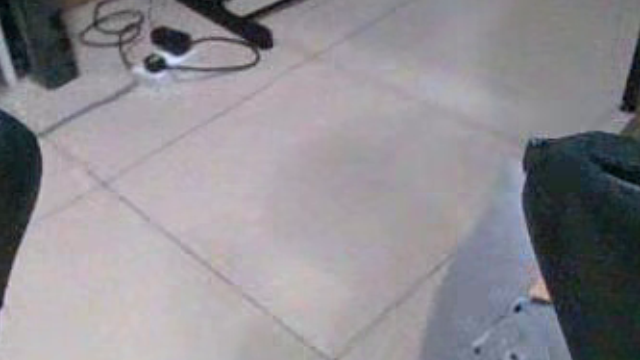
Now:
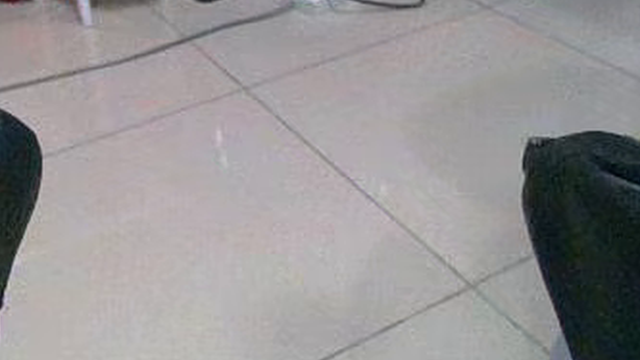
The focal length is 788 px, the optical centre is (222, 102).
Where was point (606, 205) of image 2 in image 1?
on the gripper
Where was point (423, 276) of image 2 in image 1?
[289, 358]
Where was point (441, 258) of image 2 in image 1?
[302, 337]
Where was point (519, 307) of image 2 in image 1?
out of view
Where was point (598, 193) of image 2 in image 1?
on the gripper
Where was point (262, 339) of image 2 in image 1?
out of view
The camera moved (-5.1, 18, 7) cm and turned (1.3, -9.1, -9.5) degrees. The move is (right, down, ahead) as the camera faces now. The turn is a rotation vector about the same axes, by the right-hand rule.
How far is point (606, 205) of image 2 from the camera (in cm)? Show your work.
Match in image 1: it moves with the camera, so can't triangulate
Depth ~ 8.0 cm
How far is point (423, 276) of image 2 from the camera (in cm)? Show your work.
Match in image 1: (289, 358)
Lens distortion: small
With the camera's turn undone = (289, 358) rotated by (-1.3, 9.1, 9.5) degrees = (372, 402)
Shift in y = 402 - 276 = 126 px
Pixels from centre = 402 - 102 = 300 px
Depth = (focal length * move down - pixels from centre * move ahead) / shift = (788 * 18 - 300 * 7) / 126 = (14184 - 2100) / 126 = 12084 / 126 = 95.9 cm
